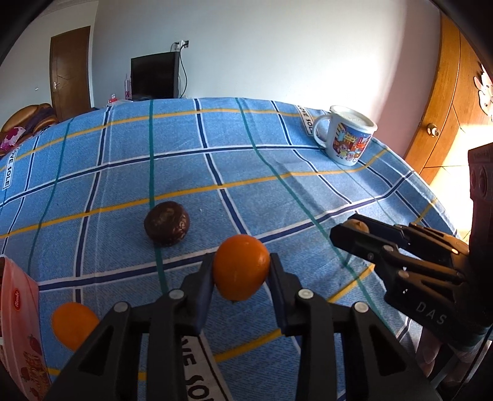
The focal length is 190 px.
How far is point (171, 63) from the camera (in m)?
1.010
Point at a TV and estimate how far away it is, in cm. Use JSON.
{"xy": [153, 72], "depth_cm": 114.7}
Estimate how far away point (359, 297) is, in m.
0.131
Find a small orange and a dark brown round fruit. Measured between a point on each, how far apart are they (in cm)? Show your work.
Small orange: pixel (242, 259), depth ≈ 10.0 cm
Dark brown round fruit: pixel (166, 224), depth ≈ 13.9 cm
Difference across the image ≈ 6.1 cm
Depth difference = 13.9 - 10.0 = 3.9 cm
Distance = √(difference across the image² + depth difference²) = √(6.1² + 3.9²) = 7.2 cm
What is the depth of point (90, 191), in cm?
17.3
